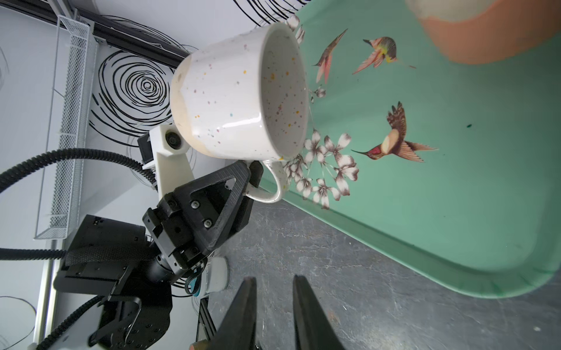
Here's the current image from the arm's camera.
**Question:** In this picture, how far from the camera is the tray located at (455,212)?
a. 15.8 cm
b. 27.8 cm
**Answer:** a. 15.8 cm

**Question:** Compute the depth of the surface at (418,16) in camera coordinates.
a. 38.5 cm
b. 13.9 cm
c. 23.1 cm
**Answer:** b. 13.9 cm

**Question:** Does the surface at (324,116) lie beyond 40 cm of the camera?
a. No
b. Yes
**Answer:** a. No

